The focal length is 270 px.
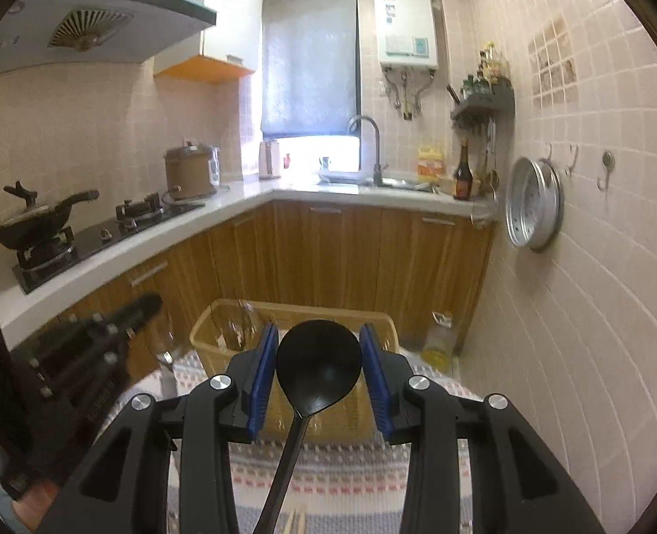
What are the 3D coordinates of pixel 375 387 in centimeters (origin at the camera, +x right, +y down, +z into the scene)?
(1.7, 4.3, 8.8)

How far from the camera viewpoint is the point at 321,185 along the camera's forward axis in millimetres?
1315

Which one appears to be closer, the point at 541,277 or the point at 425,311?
the point at 541,277

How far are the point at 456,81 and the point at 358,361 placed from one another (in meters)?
1.600

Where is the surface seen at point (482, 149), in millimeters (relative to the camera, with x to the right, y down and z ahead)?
(668, -505, 953)

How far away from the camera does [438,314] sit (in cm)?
117.2

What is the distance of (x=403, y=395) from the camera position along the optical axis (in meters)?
0.078

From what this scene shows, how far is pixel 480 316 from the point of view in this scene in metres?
1.098

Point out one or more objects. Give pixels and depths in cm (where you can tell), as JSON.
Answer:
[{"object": "yellow basket", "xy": [217, 333], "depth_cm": 26.9}, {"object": "clear spoon", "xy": [164, 355]}]

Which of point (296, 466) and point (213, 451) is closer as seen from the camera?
point (213, 451)

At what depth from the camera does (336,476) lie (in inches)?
9.13

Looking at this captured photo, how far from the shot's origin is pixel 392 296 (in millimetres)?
1293

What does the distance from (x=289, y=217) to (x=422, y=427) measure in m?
1.264

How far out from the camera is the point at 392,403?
75 millimetres

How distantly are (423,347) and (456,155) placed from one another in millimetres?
1051

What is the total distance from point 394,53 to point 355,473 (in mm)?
1730

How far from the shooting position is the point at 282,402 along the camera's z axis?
23.9 cm

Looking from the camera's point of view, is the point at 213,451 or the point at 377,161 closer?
the point at 213,451
